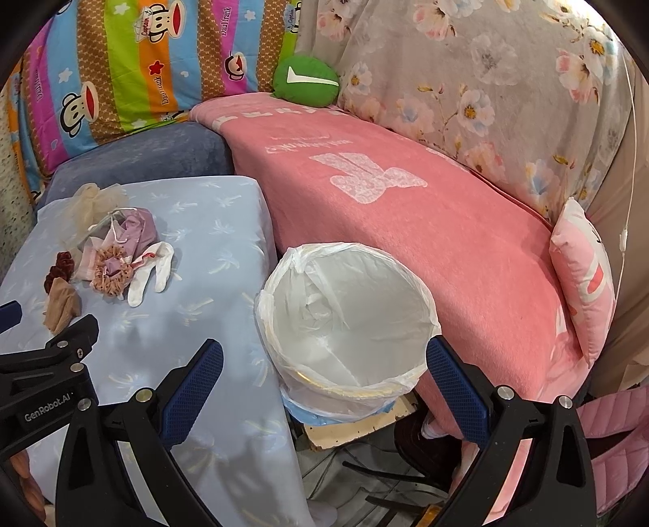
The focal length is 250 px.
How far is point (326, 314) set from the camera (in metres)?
0.500

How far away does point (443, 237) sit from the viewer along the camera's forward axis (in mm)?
437

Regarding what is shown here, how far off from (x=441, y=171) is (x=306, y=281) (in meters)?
0.596

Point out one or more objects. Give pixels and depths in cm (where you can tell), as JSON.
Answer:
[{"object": "white bag", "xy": [349, 320], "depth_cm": 50.9}, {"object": "pink pillow", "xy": [584, 276]}, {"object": "pink blanket", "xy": [406, 203], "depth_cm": 49.7}, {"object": "green cushion", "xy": [306, 81], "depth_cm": 98.9}]

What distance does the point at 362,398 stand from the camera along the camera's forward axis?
24.2cm

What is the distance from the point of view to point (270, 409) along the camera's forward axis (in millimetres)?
228

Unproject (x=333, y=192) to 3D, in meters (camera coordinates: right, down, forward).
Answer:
(0.013, -0.154, 0.469)

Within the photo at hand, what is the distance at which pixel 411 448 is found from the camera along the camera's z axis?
17.55 inches

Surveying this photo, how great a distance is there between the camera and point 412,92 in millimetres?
786

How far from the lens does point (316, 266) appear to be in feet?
1.316

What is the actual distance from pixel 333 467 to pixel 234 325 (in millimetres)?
809

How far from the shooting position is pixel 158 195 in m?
0.438

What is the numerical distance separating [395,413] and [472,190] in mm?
660

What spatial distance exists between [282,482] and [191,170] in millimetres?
874

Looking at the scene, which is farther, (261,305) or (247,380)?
(261,305)

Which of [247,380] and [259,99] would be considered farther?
[259,99]

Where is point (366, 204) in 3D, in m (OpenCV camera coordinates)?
(0.075, -0.126, 0.456)

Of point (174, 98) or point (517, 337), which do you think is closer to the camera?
point (517, 337)
